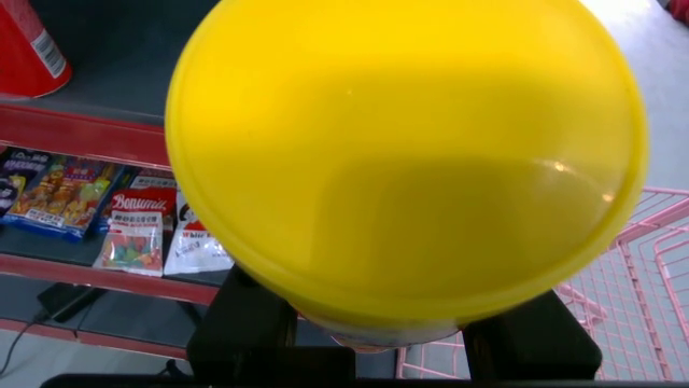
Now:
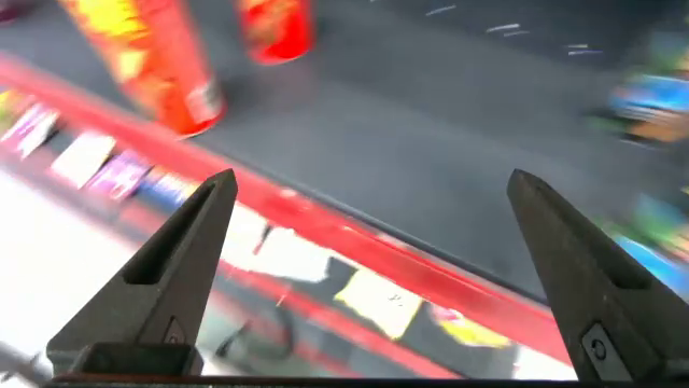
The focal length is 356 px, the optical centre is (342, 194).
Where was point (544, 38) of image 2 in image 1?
out of view
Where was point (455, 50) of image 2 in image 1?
out of view
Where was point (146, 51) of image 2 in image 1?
out of view
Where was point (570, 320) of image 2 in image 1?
on the gripper
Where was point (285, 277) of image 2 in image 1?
[207, 267]
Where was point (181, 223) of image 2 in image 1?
on the gripper
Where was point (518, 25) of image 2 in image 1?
out of view
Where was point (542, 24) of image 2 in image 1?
out of view
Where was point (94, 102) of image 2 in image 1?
out of view
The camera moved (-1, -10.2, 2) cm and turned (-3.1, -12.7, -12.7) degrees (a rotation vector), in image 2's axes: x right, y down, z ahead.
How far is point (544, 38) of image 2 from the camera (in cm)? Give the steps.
Same point in image 1: out of view, so can't triangulate
Estimated depth ≈ 40.9 cm
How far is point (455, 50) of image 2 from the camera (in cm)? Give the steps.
Same point in image 1: out of view, so can't triangulate
Estimated depth ≈ 41.5 cm
